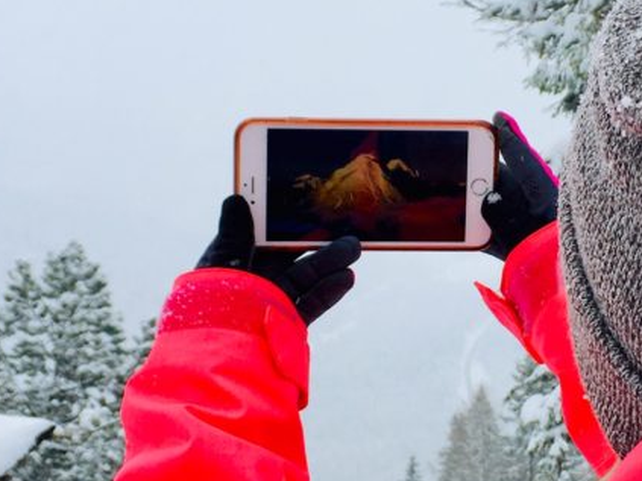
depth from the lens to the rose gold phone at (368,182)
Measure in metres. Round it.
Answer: 0.73
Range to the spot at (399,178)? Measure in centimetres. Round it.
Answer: 72
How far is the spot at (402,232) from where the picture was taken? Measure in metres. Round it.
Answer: 0.73
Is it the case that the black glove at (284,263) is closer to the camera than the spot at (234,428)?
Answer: nope
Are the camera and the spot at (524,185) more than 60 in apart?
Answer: nope
